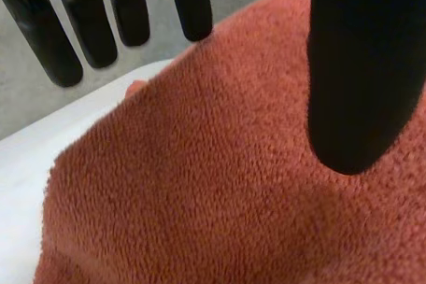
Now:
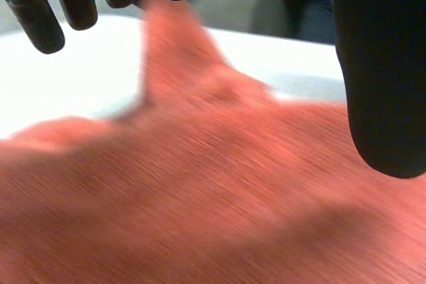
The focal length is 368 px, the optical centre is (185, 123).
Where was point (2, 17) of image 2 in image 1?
[53, 92]
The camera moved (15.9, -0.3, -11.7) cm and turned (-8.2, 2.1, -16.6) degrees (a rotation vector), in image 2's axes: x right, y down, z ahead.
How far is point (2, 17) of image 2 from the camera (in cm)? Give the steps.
In image 1: (53, 92)
Lens distortion: small
Corrected for the turn = (53, 92) rotated by (8.2, -2.1, 16.6) degrees = (56, -3)
Shift in x = 56 − 2 = 54 px
Pixels from centre = 56 − 185 = -129 px
Depth = (focal length × move right − pixels from centre × move ahead) / shift = (368 × 15.9 − (-129) × (-11.7)) / 54 = (5851.2 − 1509.3) / 54 = 4341.9 / 54 = 80.4 cm
